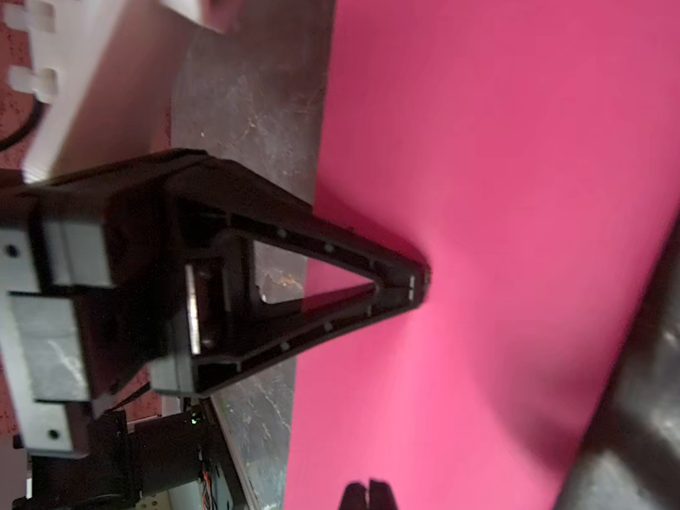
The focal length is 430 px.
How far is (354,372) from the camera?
5.90 inches

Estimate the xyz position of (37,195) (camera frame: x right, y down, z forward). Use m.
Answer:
(-0.069, -0.013, 0.103)

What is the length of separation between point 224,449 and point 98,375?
1.020 ft

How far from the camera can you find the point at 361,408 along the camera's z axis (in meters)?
0.152

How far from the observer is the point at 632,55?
0.077 meters

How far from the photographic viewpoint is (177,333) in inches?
5.07

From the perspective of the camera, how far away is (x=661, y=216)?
78mm

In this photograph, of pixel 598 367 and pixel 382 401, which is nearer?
pixel 598 367

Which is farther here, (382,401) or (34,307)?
(382,401)

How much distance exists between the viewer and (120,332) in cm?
12.0

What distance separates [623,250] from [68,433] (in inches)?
5.36

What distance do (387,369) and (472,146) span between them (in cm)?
7.4

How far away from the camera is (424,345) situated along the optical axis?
133 millimetres

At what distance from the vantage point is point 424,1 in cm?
10.8

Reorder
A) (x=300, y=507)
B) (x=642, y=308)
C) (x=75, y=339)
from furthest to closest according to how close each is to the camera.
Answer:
(x=300, y=507), (x=75, y=339), (x=642, y=308)

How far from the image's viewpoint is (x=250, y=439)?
1.087 ft

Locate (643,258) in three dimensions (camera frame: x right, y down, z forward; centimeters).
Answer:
(6.0, 0.1, 8.1)

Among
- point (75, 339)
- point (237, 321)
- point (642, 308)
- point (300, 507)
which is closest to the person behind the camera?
point (642, 308)

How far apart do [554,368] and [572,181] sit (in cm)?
4.1

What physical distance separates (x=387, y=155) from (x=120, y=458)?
38.3 centimetres

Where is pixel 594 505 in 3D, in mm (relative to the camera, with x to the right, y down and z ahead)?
(60, 55, 95)

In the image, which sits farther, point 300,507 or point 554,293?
point 300,507

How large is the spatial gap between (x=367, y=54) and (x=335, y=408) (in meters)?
0.112
